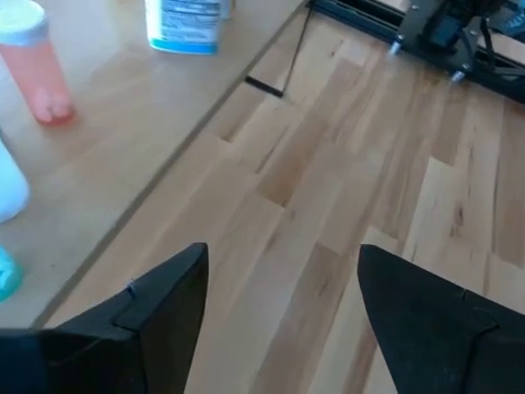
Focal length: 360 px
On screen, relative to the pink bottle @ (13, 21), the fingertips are lower.
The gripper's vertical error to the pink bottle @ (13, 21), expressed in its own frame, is 8 cm up.
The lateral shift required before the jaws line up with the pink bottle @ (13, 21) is 12 cm to the left.
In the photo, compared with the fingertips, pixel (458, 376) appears lower.
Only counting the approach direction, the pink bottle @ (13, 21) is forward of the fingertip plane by 8 cm.
